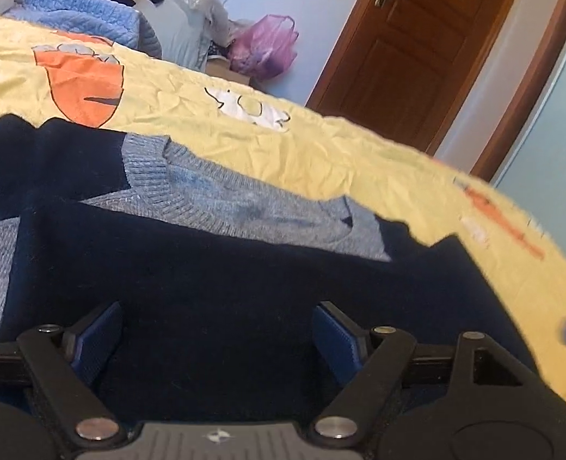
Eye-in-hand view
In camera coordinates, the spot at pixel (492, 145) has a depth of 124.1cm.
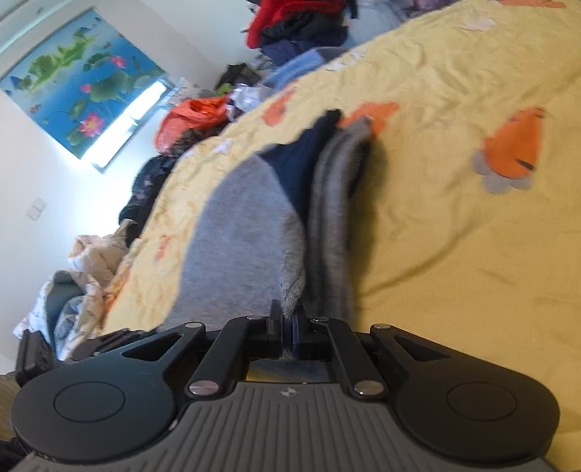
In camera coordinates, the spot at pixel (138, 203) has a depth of 102.1cm.
